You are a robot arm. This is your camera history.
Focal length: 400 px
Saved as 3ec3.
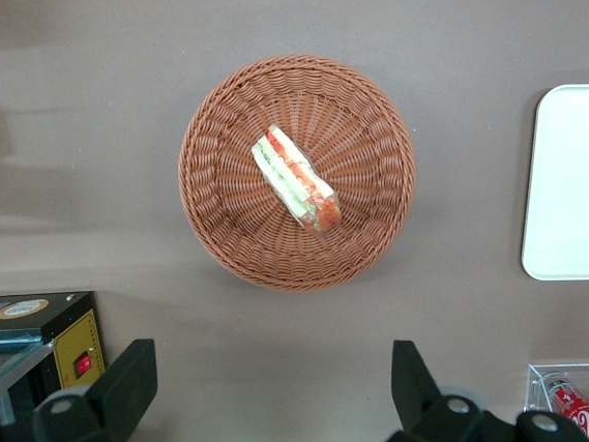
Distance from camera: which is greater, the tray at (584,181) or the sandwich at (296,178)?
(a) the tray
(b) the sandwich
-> (a) the tray
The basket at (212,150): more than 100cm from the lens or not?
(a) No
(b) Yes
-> (a) No
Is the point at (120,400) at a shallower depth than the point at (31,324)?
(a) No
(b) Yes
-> (b) Yes
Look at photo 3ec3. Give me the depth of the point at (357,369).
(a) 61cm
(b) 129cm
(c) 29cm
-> (a) 61cm
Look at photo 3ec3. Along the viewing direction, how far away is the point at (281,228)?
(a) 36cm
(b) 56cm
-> (b) 56cm
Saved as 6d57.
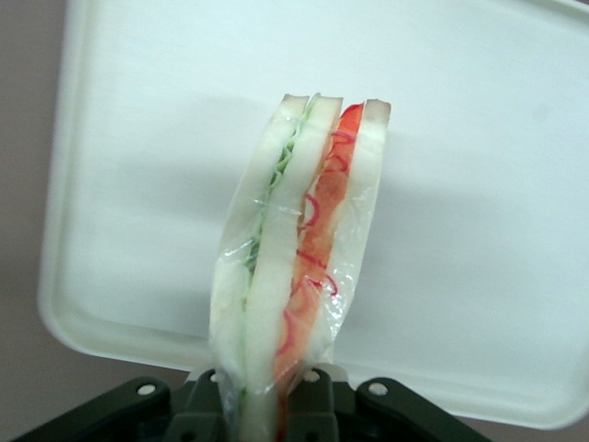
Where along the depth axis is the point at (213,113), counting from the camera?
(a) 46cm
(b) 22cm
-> (b) 22cm
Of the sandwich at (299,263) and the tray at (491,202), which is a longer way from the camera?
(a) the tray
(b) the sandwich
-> (a) the tray
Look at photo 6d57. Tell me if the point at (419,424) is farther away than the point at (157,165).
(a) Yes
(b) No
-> (b) No
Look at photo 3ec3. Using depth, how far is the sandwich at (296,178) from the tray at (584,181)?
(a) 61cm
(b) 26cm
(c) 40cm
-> (c) 40cm
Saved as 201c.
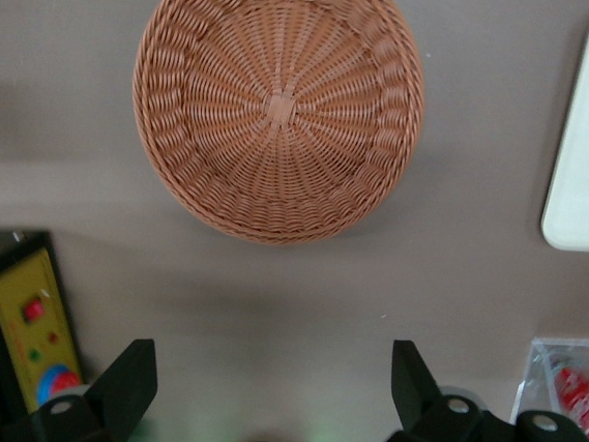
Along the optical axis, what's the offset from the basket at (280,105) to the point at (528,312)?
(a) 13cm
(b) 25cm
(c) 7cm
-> (c) 7cm
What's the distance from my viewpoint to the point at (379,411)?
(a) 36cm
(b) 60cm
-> (b) 60cm
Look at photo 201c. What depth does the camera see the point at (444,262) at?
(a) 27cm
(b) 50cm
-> (b) 50cm
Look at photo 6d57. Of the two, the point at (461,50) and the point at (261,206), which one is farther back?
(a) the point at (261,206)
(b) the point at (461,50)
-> (b) the point at (461,50)
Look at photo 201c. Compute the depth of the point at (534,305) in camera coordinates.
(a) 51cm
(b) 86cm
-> (a) 51cm
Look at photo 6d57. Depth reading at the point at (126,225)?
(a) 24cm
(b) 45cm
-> (a) 24cm
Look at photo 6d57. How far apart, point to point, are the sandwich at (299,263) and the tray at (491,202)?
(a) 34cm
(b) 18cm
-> (b) 18cm
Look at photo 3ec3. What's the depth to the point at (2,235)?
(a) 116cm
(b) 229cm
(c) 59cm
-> (c) 59cm
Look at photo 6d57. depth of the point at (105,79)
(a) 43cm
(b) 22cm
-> (b) 22cm
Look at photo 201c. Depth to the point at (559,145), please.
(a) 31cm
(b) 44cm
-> (b) 44cm
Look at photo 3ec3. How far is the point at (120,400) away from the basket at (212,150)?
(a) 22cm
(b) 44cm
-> (b) 44cm
